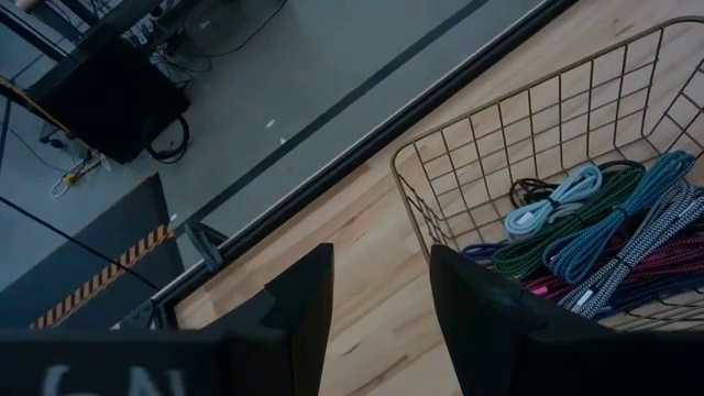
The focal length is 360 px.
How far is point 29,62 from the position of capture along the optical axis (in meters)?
2.678

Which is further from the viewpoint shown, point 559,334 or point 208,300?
point 208,300

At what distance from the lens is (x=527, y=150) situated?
1.402ft

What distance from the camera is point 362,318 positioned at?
41.0 cm

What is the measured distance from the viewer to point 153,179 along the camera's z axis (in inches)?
84.55

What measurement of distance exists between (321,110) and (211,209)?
76.1 centimetres

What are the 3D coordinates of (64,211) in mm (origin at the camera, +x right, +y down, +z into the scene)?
(-1957, 68, 2376)

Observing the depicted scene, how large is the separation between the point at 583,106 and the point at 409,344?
348mm

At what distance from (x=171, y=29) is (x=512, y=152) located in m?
2.783

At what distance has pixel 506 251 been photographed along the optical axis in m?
0.350

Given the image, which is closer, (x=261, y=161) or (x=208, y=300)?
(x=208, y=300)

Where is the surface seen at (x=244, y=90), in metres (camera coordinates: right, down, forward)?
(-0.679, -0.686, 2.197)

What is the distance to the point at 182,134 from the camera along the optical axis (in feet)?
7.330

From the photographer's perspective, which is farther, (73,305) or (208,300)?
(73,305)

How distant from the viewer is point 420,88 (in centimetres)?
164.8

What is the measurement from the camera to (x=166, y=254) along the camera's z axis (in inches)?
71.11

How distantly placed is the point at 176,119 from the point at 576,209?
2.524 metres

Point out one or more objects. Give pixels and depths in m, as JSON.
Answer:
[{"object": "bundles", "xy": [600, 237], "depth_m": 0.318}]
